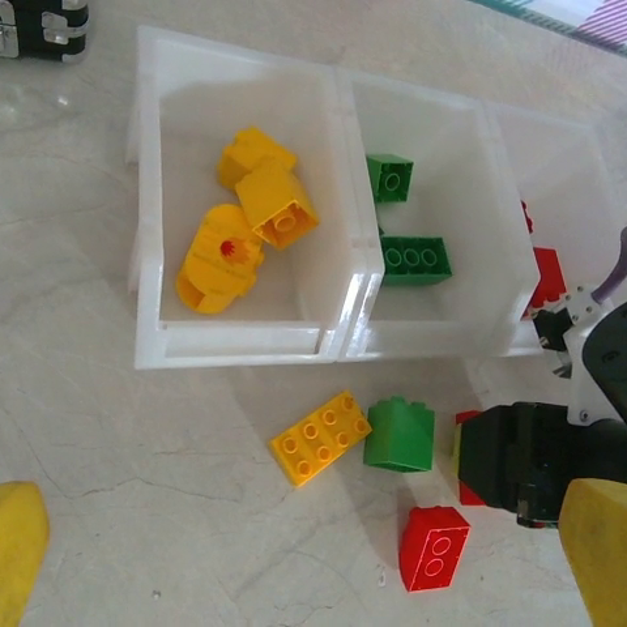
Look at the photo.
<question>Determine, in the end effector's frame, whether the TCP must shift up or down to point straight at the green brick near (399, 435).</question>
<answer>down</answer>
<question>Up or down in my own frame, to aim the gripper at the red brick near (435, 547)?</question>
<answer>down</answer>
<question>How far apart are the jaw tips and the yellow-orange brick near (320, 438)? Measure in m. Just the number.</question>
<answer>0.229</answer>
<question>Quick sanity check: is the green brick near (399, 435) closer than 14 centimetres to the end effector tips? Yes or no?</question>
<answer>no</answer>
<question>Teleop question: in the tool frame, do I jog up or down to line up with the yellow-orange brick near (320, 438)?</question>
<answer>down</answer>
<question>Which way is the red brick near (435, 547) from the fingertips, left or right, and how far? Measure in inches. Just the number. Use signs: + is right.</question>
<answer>3.3</answer>
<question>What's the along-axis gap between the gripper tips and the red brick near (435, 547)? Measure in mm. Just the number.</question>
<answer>149</answer>
